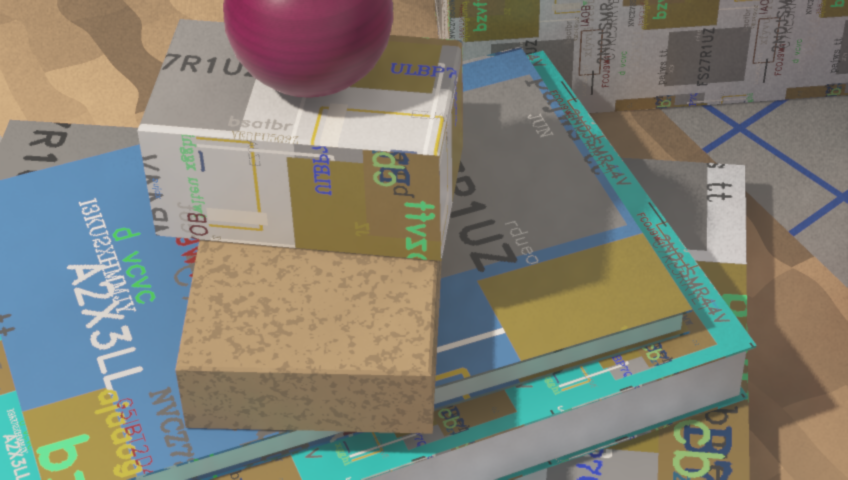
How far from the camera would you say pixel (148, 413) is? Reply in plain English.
From where the picture was taken, pixel (148, 413) is about 478 mm away.
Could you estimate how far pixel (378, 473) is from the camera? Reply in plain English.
Pixel (378, 473) lies at roughly 475 mm from the camera.
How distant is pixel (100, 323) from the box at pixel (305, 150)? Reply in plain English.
The distance of the box at pixel (305, 150) from pixel (100, 323) is about 86 mm.
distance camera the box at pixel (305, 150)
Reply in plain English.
In camera coordinates, the box at pixel (305, 150) has a depth of 458 mm.
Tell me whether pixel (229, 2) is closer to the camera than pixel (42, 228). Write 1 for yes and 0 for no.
1
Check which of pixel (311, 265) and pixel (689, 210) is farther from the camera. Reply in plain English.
Of pixel (311, 265) and pixel (689, 210), the one farther from the camera is pixel (689, 210).
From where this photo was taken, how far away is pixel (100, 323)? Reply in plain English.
Seen from the camera, pixel (100, 323) lies at a depth of 500 mm.
